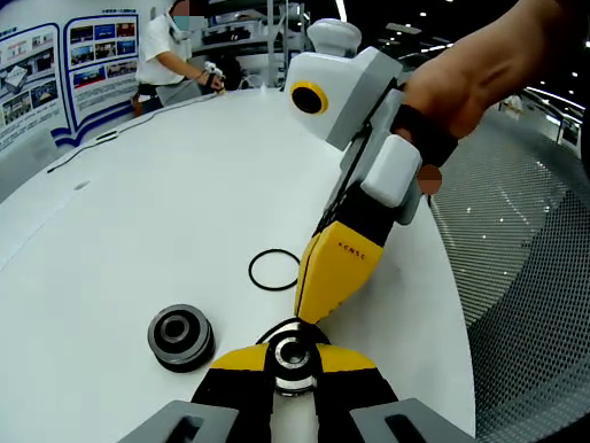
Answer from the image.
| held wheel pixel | (293, 358) |
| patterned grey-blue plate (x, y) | Not in the image |
